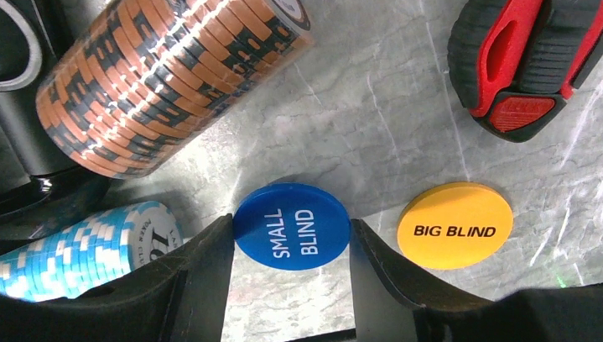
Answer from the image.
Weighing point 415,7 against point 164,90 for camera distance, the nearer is point 164,90.
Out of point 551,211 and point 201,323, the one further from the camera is point 551,211.
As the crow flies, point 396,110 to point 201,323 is 0.092 metres.
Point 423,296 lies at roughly 0.071 metres from the camera.
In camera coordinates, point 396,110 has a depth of 0.129 metres.
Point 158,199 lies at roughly 0.157 metres from the camera.
